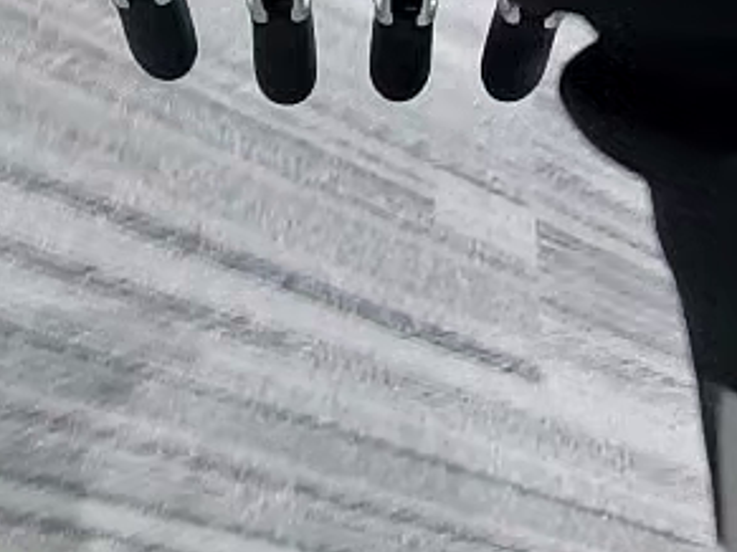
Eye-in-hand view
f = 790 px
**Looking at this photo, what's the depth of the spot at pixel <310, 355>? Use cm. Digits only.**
39.3

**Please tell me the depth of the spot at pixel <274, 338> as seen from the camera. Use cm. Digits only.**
38.5

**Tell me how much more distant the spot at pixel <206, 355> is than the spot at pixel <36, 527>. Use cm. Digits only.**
7.2

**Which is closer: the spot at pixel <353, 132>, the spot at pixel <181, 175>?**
spot at pixel <181, 175>

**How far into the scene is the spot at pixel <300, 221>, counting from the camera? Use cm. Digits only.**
42.9

